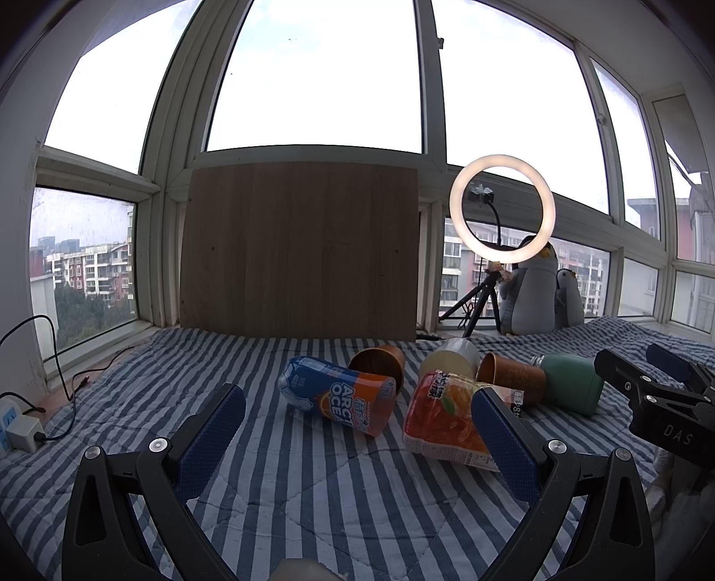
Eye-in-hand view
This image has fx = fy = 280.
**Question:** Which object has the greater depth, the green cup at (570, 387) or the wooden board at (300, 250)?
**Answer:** The wooden board

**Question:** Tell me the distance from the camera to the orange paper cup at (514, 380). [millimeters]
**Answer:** 294 mm

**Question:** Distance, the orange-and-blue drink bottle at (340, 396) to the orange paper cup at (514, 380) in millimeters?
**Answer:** 214 mm

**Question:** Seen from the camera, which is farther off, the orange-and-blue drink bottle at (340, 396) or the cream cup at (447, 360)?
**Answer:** The cream cup

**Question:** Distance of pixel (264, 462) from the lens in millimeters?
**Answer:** 210 mm

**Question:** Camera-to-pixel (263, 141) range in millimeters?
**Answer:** 589 mm

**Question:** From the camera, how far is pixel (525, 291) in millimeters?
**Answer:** 649 mm

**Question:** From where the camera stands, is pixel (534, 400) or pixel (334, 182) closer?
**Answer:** Pixel (534, 400)

